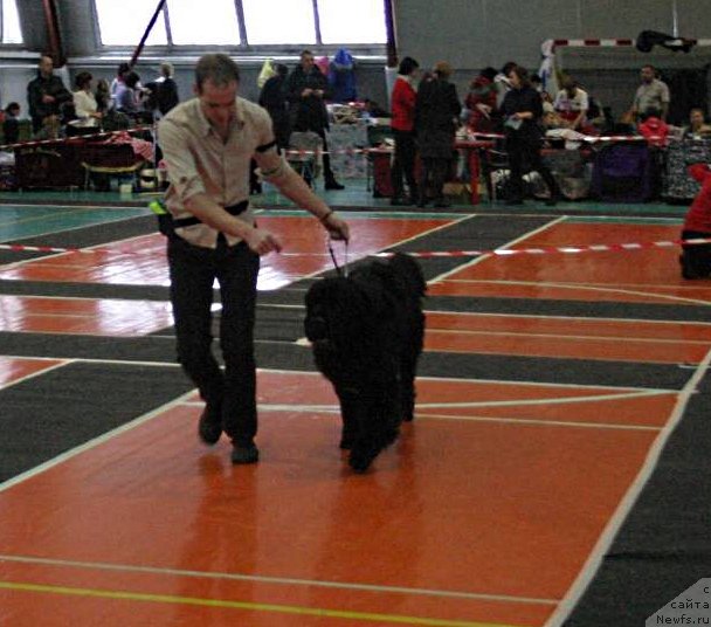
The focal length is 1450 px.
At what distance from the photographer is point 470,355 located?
8.38 meters

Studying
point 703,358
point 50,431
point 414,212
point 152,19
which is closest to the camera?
point 50,431

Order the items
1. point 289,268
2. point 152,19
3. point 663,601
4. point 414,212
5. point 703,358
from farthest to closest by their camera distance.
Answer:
point 152,19, point 414,212, point 289,268, point 703,358, point 663,601

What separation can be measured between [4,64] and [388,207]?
1215 centimetres

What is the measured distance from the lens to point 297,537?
5.08 meters

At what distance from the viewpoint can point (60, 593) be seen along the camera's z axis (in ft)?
14.9

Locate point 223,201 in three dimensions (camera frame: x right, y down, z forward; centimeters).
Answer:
(-53, -45, 584)

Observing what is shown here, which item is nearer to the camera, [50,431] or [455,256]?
[50,431]

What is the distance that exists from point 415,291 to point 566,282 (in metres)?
5.00

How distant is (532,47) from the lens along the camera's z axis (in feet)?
77.6

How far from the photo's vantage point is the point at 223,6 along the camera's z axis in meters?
27.4

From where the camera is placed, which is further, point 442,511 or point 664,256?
point 664,256

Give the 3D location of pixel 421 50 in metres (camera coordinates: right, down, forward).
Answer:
(1.11, -4.42, 24.41)

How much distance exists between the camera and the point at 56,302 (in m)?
10.5

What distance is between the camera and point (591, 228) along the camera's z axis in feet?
49.6

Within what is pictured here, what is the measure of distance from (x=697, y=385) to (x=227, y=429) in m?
2.67

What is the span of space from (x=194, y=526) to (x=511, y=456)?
1.54m

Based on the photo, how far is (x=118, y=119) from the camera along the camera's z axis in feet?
69.7

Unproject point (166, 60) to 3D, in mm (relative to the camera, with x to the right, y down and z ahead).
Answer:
(-3591, -4814, 27594)

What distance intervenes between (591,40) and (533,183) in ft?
18.6

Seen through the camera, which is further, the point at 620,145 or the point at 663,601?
the point at 620,145

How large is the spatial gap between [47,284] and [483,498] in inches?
261

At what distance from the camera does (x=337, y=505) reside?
17.9ft
